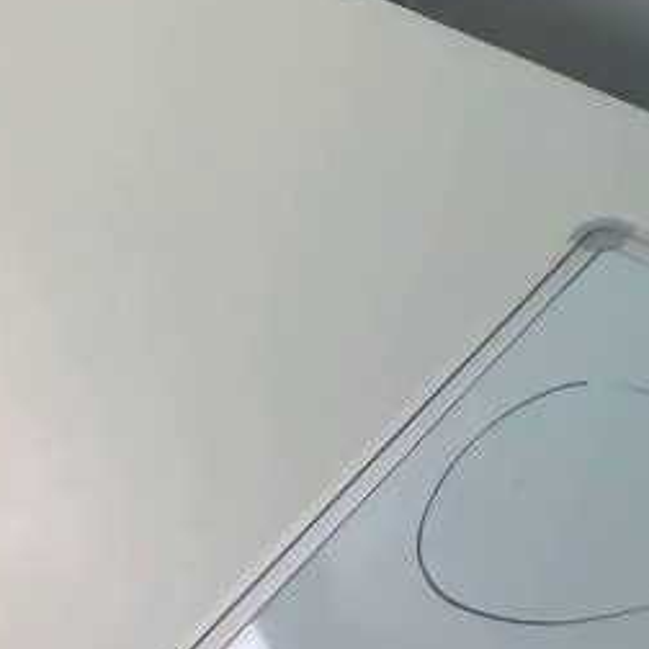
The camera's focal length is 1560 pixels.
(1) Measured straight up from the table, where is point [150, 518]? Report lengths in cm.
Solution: 0.0 centimetres
